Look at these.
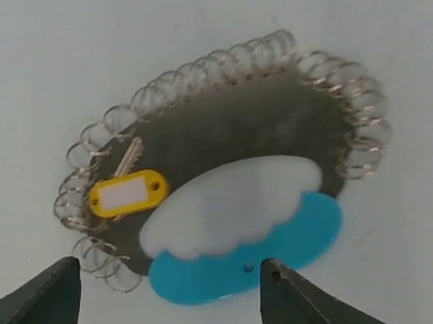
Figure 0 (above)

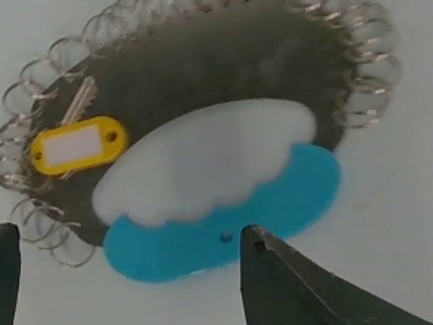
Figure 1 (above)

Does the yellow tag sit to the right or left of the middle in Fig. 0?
left
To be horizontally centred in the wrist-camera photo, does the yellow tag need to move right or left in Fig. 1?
right
